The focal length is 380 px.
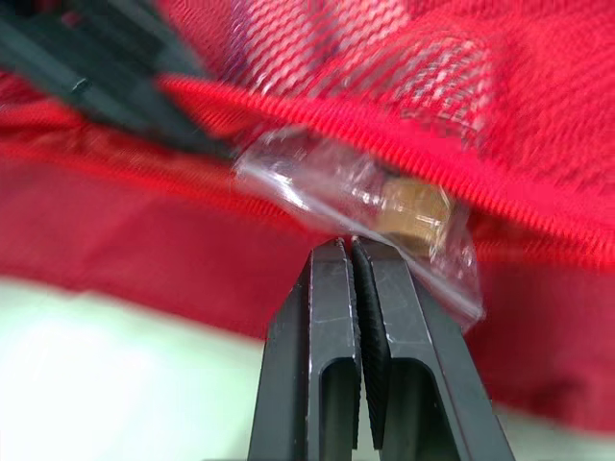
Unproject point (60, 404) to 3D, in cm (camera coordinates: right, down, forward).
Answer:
(-7.5, 5.2, 11.1)

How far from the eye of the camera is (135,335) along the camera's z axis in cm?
11.7

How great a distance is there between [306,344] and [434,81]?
0.078 m

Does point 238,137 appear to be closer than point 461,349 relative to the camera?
No

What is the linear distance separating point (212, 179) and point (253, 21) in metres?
0.055

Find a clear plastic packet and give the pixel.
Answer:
(384, 198)

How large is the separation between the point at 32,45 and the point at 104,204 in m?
0.049

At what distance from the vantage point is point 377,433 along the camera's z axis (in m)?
0.065

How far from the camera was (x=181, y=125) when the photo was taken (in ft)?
0.323

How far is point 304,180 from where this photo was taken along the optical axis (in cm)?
9.4

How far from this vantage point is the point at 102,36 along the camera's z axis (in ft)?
0.313

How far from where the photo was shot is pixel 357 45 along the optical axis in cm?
11.1

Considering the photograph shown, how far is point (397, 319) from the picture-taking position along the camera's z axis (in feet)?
0.207

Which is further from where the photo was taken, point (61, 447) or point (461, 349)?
point (61, 447)

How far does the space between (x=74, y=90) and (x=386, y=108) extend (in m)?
0.078

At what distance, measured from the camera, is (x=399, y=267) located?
0.239ft

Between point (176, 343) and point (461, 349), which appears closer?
point (461, 349)

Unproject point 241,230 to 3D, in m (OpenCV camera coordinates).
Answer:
(-0.021, 0.000, 0.114)
